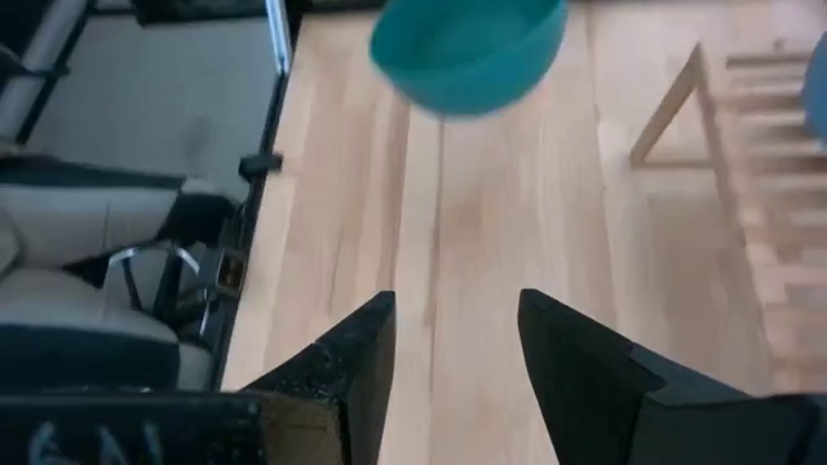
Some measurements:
The distance from the fingertips to the teal bowl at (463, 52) is 0.278 metres.
